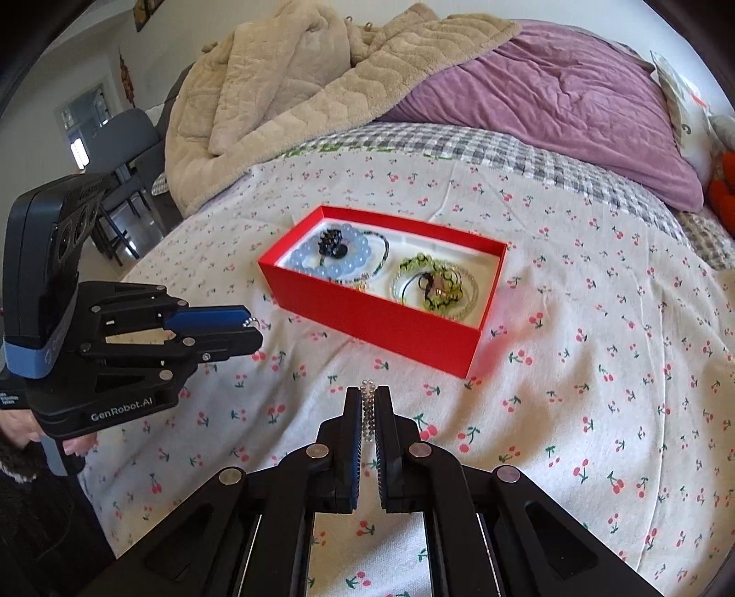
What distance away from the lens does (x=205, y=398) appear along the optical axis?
0.660ft

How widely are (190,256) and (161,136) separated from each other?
1.240m

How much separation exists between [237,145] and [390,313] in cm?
62.5

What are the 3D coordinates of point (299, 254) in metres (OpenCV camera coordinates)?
(-0.060, -0.060, 0.237)

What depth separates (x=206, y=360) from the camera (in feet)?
0.442

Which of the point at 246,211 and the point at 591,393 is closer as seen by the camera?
the point at 591,393

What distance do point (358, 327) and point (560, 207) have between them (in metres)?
0.294

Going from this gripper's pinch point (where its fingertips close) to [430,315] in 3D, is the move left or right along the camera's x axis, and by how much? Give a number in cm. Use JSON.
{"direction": "right", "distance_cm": 3.4}

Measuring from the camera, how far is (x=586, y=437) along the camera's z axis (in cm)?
13.1

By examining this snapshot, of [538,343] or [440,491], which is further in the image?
[538,343]

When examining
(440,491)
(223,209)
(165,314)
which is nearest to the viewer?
(440,491)

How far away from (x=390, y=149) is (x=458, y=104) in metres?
0.255

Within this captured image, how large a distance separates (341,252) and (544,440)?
0.210 metres

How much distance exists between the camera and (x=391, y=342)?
0.201 m

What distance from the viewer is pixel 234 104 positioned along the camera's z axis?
515 mm

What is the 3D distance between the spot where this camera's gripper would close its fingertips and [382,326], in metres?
0.072

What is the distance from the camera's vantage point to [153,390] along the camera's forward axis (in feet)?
0.308

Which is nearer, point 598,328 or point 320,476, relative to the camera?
point 320,476

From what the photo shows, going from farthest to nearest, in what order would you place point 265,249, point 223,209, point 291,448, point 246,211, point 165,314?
point 223,209, point 246,211, point 265,249, point 291,448, point 165,314

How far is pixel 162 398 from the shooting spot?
0.098 m

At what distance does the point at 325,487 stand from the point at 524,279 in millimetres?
242

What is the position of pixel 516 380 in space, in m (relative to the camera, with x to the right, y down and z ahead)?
(0.104, 0.041, 0.179)

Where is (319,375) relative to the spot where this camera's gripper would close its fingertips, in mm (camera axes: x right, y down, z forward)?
(-38, 2, 75)

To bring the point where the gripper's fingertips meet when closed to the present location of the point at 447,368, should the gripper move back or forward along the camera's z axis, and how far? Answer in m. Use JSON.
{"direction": "forward", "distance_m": 0.061}

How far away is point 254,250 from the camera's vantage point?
309mm

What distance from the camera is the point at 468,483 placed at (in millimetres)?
62

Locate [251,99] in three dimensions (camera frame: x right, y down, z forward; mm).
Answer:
(-307, -581, 517)
